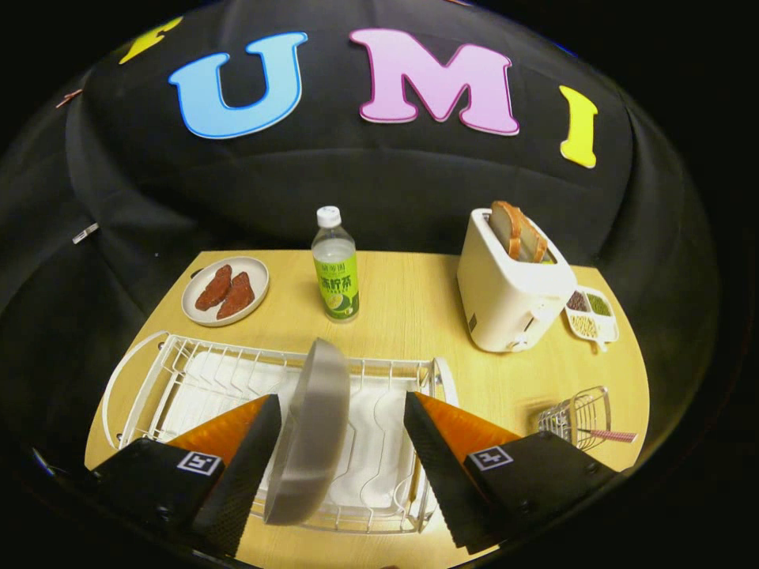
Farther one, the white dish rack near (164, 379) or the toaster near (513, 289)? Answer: The white dish rack.
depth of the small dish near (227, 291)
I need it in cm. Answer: 48.3 centimeters.
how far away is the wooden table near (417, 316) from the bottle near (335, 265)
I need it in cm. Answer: 18.6 centimeters.
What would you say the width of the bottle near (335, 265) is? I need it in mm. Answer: 56 millimeters.
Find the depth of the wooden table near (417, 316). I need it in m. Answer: 0.428 meters.
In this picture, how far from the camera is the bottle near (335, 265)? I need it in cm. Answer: 33.1 centimeters.
